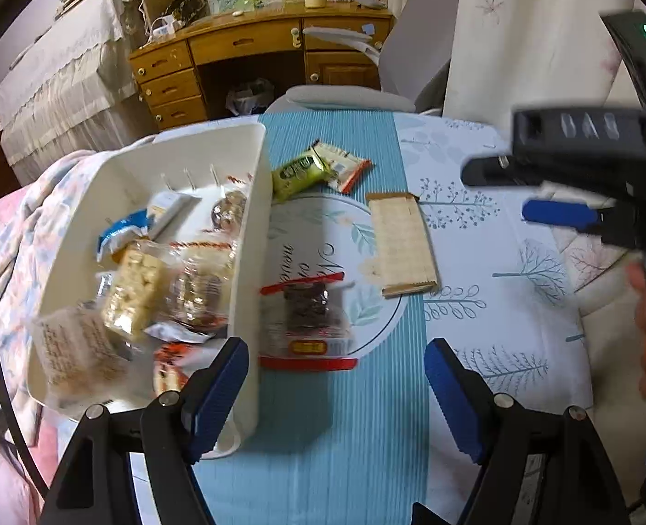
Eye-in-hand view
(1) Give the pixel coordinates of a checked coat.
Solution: No checked coat in view, so I can't say.
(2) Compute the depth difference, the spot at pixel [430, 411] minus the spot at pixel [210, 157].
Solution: Looks like -10.4 cm.
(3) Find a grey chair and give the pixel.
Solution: [349, 95]
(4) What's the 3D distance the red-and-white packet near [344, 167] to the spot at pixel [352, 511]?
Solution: Best guess: 37.6 cm.
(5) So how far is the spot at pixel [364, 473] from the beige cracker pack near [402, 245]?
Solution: ~22.2 cm
